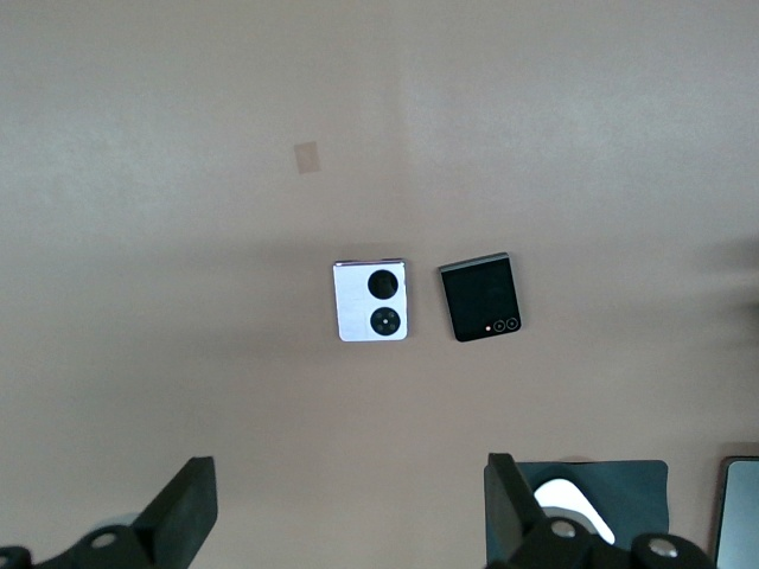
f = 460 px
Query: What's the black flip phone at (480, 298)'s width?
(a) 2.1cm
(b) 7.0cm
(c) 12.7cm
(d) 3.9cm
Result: (b)
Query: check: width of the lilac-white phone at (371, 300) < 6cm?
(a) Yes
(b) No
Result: (b)
